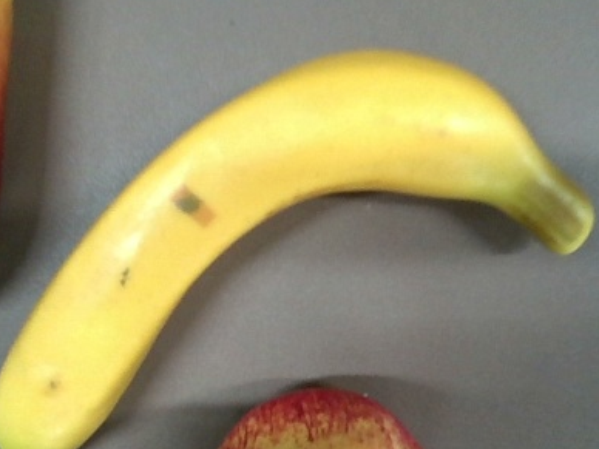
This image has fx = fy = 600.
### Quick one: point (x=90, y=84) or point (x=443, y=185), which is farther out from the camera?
point (x=90, y=84)

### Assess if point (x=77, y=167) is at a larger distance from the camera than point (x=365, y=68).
yep

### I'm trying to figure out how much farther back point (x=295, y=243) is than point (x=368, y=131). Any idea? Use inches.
around 1.5 in

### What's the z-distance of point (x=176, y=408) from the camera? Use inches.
around 7.8 in

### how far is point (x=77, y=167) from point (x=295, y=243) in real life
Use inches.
around 3.0 in

